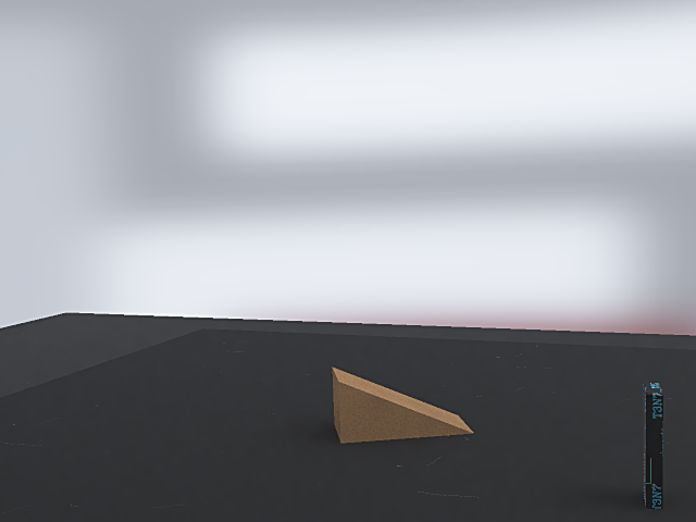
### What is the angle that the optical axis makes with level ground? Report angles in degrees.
6 degrees.

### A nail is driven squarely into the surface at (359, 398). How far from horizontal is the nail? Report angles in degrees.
0 degrees.

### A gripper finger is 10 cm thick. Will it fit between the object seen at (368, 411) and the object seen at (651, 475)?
Yes.

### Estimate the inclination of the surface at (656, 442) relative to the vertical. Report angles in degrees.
0 degrees.

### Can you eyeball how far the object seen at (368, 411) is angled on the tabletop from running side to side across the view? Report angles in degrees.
7 degrees.

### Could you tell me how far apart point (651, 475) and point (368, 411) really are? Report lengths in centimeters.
22 cm.

